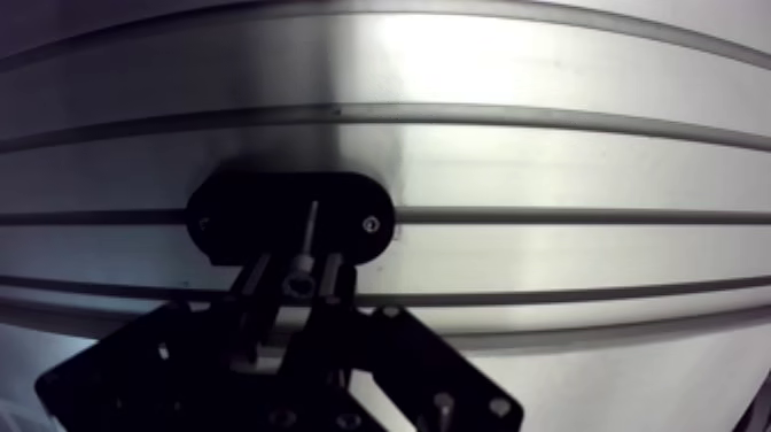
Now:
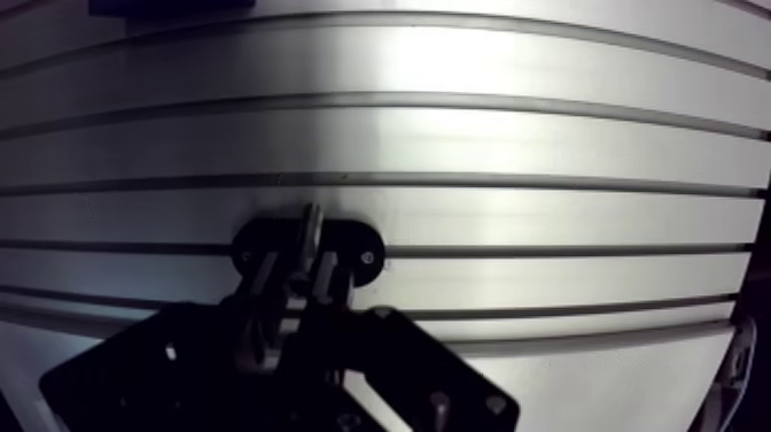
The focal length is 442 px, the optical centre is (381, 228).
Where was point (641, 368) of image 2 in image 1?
[699, 361]
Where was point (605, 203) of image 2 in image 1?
[674, 156]
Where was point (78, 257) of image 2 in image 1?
[17, 232]
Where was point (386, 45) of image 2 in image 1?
out of view
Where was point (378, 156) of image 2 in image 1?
[388, 83]
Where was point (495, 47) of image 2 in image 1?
out of view
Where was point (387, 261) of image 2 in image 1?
[397, 228]
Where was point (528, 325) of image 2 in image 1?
[575, 312]
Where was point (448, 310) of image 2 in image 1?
[475, 293]
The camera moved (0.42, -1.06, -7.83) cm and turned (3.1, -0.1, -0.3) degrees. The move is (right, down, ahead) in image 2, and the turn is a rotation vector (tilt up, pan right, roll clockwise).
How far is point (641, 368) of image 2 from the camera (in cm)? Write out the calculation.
Same point in image 1: (699, 361)
Lens distortion: too large to triangulate
Depth ≈ 31.7 cm
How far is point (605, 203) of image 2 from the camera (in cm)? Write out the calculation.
Same point in image 1: (674, 156)
Lens distortion: too large to triangulate
Depth ≈ 27.9 cm
